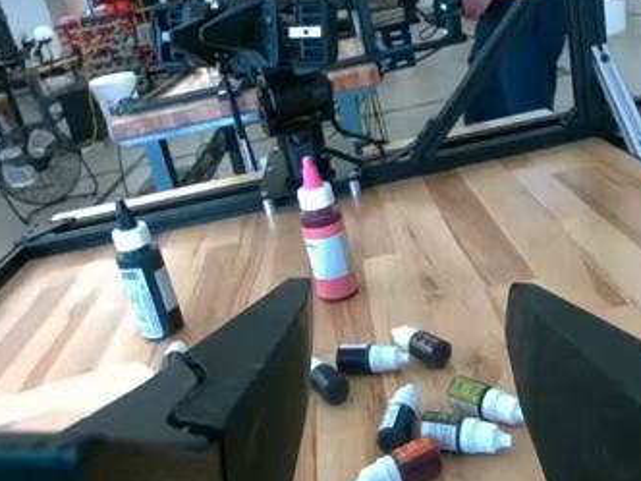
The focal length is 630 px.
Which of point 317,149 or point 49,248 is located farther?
point 49,248

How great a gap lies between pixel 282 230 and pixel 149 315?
0.223 m

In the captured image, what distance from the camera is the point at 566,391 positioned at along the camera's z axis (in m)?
0.083

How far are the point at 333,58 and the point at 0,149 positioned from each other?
166.69 inches

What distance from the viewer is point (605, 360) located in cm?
7.5

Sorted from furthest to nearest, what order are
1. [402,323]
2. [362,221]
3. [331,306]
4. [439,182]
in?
[439,182] → [362,221] → [331,306] → [402,323]

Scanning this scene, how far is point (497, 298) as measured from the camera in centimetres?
47.5

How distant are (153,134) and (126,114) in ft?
0.391

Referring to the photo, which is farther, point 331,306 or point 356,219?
point 356,219

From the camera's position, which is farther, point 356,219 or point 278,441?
point 356,219

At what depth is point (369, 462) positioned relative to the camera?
1.153 ft

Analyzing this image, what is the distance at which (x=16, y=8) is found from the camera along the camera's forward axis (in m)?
4.301

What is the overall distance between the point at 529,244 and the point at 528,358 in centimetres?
47.4

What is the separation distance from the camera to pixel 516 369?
0.101 m

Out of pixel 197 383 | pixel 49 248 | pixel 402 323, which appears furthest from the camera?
pixel 49 248

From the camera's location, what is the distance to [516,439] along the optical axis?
0.339 metres

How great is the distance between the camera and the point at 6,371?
557 mm

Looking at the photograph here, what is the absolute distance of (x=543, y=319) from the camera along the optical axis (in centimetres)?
8.9

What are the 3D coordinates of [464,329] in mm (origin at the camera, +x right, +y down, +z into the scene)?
(104, 64, 448)

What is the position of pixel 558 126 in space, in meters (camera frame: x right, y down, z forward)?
(0.307, -0.147, 0.777)

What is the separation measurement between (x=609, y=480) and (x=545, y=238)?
0.499 meters

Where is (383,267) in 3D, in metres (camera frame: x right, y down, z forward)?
(0.058, 0.024, 0.573)

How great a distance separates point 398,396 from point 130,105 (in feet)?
6.481
